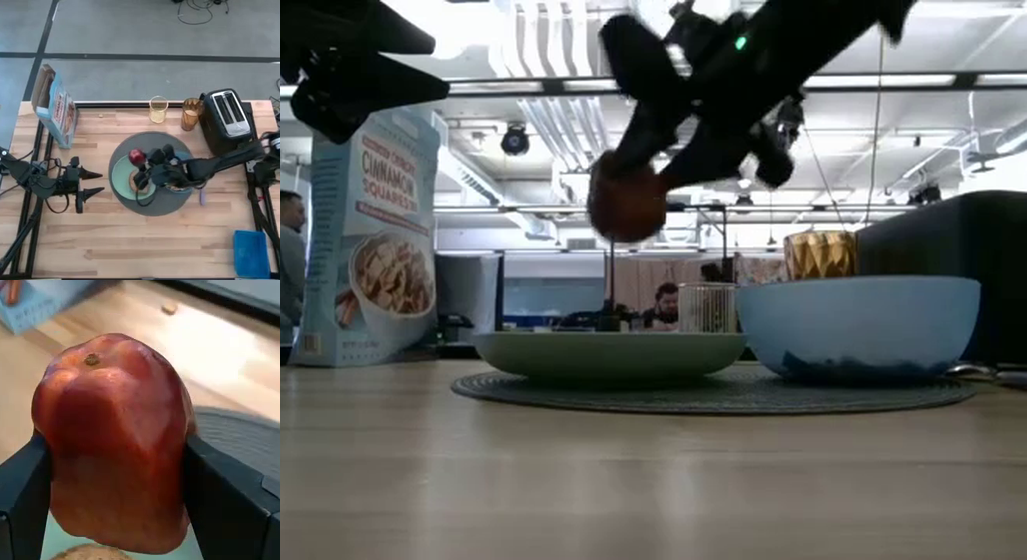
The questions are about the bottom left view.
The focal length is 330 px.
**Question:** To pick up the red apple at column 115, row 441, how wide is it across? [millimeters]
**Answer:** 41 millimeters

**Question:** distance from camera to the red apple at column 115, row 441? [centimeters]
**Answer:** 8.9 centimeters

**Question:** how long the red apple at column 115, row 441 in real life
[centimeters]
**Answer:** 7.0 centimeters

